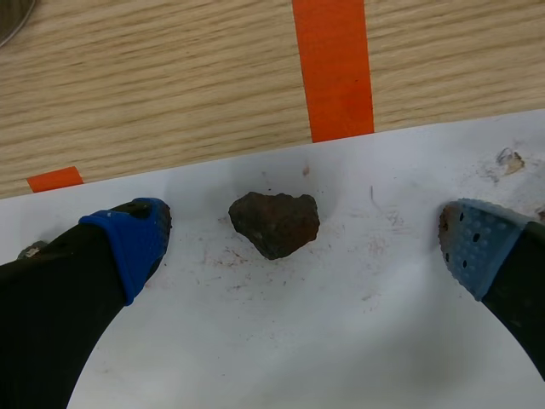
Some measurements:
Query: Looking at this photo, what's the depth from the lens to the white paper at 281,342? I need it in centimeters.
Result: 14.3
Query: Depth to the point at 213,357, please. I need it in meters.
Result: 0.147
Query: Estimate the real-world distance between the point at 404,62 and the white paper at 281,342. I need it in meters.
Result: 0.115
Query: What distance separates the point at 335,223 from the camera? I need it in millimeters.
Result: 122
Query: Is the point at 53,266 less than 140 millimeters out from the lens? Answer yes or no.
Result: yes
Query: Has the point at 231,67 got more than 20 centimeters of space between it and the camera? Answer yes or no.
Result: no
